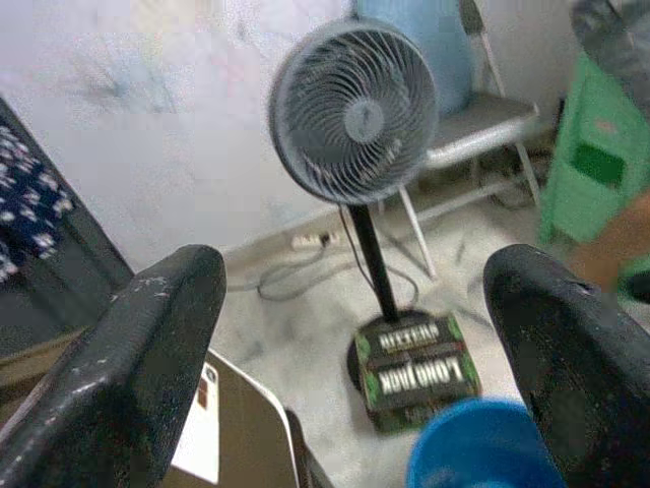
- What's the distance to the fan located at (x=351, y=111) from the camera position?
A: 919 mm
B: 596 mm
- B
- How far is the spot at (x=286, y=340) from where the picture was taken?
A: 1175 mm
B: 646 mm
C: 2135 mm
- A
- Let me check the distance from the spot at (x=611, y=186) to the spot at (x=88, y=64).
A: 1359 mm
B: 628 mm
C: 2940 mm
- A
- With the spot at (x=268, y=407) as zero, what's the depth of the spot at (x=163, y=23)?
A: 183 mm
B: 441 mm
C: 686 mm
D: 284 mm
- C
- Guess how far the spot at (x=88, y=64) is from the lens.
A: 2353 mm
B: 10750 mm
C: 5030 mm
D: 1101 mm
- D
